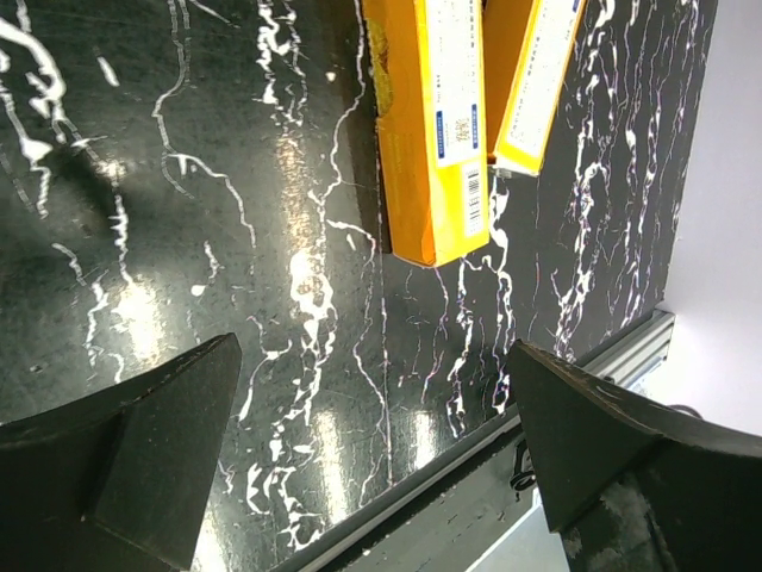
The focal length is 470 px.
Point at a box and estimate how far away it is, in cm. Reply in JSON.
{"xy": [424, 42], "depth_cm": 21.9}
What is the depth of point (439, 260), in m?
0.267
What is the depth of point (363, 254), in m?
0.280
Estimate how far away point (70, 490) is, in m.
0.067
